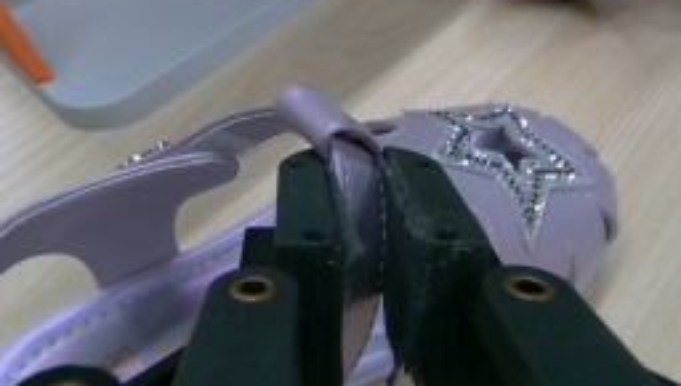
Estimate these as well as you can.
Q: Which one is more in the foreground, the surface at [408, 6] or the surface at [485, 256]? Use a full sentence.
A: Of the surface at [408, 6] and the surface at [485, 256], nearest the camera position is the surface at [485, 256].
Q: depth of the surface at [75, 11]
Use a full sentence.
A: In camera coordinates, the surface at [75, 11] has a depth of 9.6 in.
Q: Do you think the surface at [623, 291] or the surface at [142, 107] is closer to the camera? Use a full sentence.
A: Out of the surface at [623, 291] and the surface at [142, 107], closest to the camera is the surface at [623, 291].
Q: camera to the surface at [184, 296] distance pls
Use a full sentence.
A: The distance between the lens and the surface at [184, 296] is 6.6 in.
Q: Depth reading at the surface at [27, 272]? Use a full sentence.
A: From where the picture was taken, the surface at [27, 272] is about 7.0 in away.
